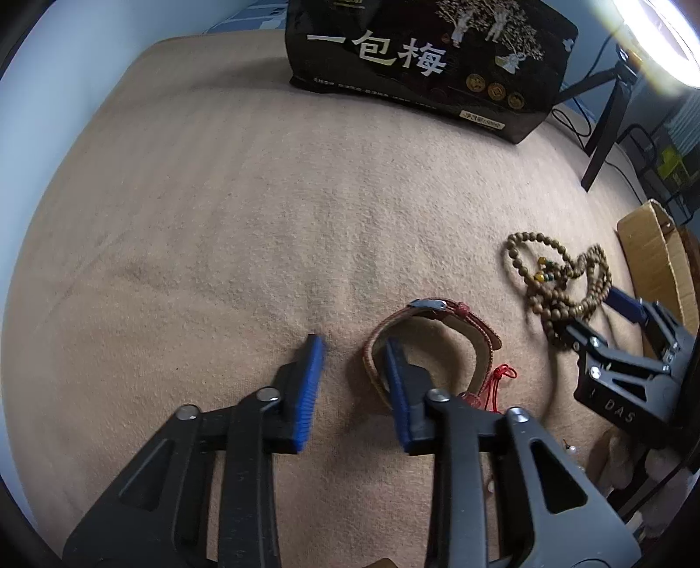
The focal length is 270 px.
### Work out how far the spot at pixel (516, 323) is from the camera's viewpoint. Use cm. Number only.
13.8

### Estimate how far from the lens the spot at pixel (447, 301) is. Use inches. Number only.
4.7

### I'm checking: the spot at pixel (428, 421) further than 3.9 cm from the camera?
Yes.

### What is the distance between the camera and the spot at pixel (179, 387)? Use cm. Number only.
10.3

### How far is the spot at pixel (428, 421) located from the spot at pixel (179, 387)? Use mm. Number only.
111

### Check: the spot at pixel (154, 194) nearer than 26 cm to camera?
Yes.

